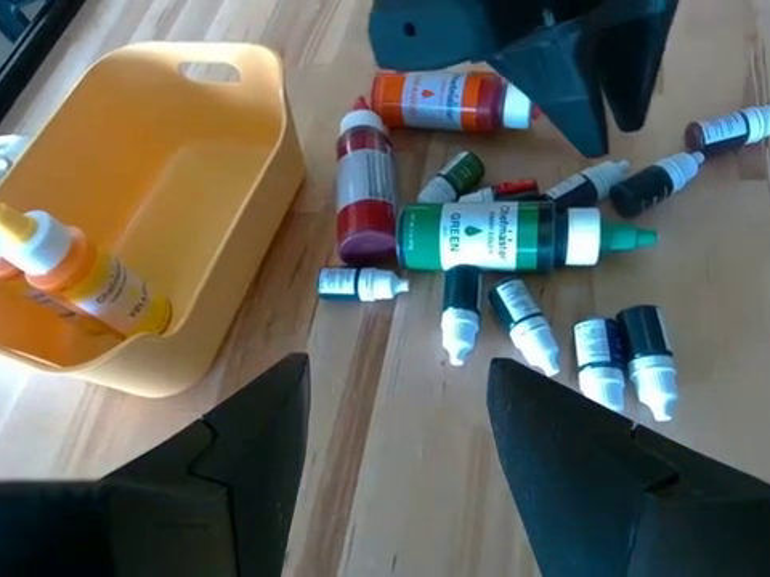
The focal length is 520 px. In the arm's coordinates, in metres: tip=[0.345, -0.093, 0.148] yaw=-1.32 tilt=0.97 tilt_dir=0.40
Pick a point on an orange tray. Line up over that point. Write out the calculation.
Orange tray: pixel (119, 377)
Going straight down, the gripper lands at: (457, 520)
Error right in the picture ≈ -0.147 m
Error up in the picture ≈ 0.058 m
Picture right, in the arm's axes = (cos(yaw), sin(yaw)) = (cos(-1.32), sin(-1.32)) = (0.248, -0.969)
Picture up, in the arm's axes = (-sin(yaw), cos(yaw)) = (0.969, 0.248)
Move = error right × picture right + error up × picture up = -0.147 × (0.248, -0.969) + 0.058 × (0.969, 0.248) = (0.020, 0.157) m
Target = tip + move = (0.345, -0.093) + (0.020, 0.157) = (0.365, 0.064) m
Length of the move = √(0.020² + 0.157²) = 0.158 m
Already lined up (within 0.02 m)? 0.158 ≥ 0.02, so no
